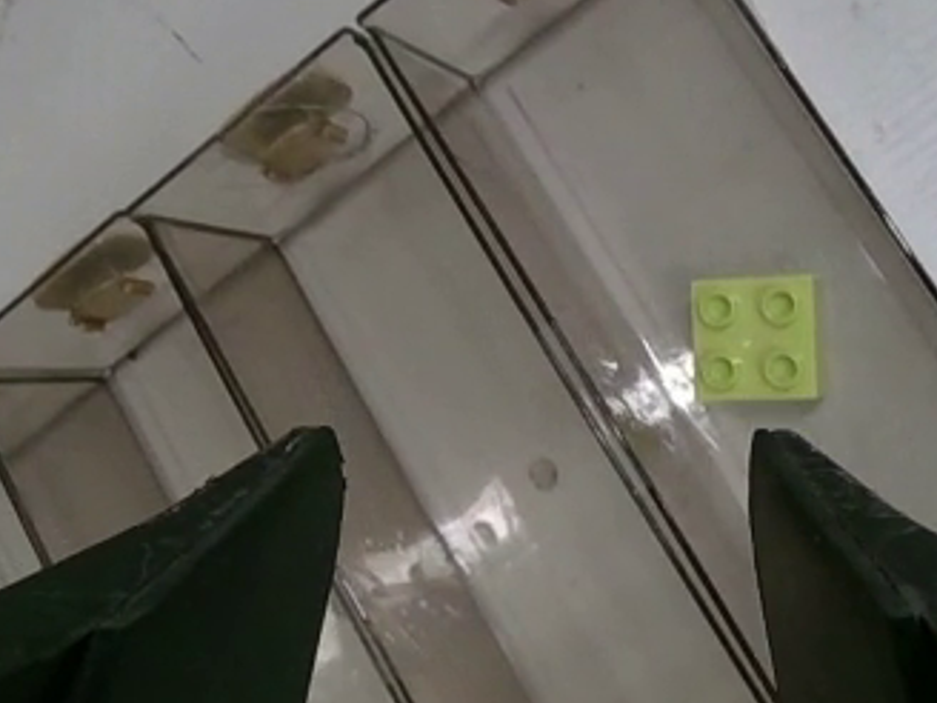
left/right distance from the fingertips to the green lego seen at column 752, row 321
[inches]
2.0 in to the right

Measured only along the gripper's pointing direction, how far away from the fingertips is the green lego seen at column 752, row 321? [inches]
3.9 in

